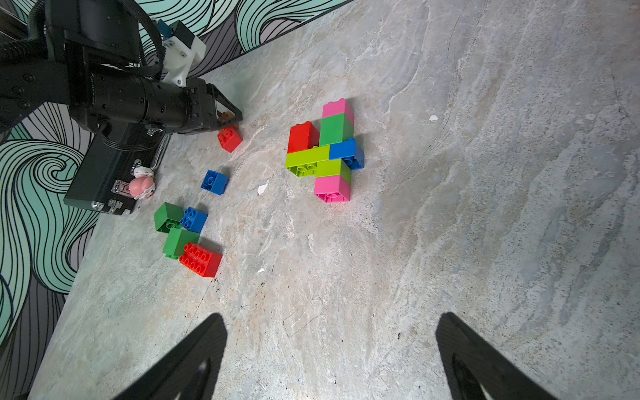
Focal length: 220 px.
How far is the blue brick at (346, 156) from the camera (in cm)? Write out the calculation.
True size ≈ 3.2 cm
Endpoints: (342, 142), (350, 168)
Apparent size = sqrt((350 - 342)^2 + (168 - 142)^2) = 27 px
Distance from the camera = focal length * true size / apparent size = 220 * 3.2 / 27 = 26.1 cm
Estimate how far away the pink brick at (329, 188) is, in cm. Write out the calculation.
True size ≈ 4.3 cm
Endpoints: (314, 190), (350, 187)
Apparent size = sqrt((350 - 314)^2 + (190 - 187)^2) = 36 px
Distance from the camera = focal length * true size / apparent size = 220 * 4.3 / 36 = 26.3 cm
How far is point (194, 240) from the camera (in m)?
0.365
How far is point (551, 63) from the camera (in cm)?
22.3
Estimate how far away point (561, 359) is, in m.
0.159
